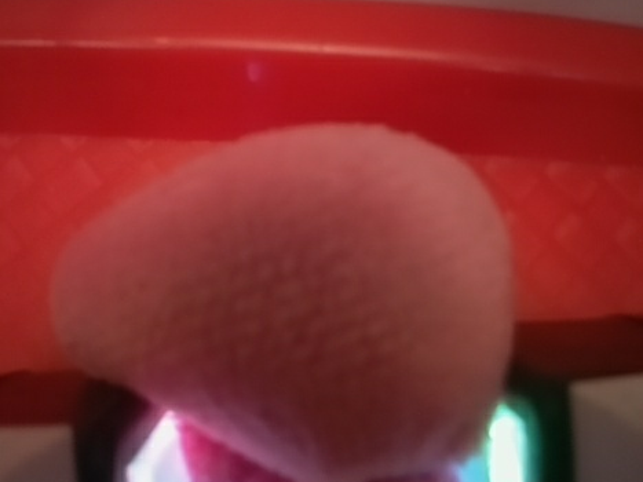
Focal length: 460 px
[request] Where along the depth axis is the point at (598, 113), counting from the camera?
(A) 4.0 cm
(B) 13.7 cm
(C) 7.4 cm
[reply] (C)
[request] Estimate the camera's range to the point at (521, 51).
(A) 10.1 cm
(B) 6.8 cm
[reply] (B)
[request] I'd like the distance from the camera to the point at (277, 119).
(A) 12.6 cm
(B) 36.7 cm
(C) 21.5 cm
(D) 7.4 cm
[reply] (D)
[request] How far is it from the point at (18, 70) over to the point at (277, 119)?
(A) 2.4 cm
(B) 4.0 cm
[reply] (B)
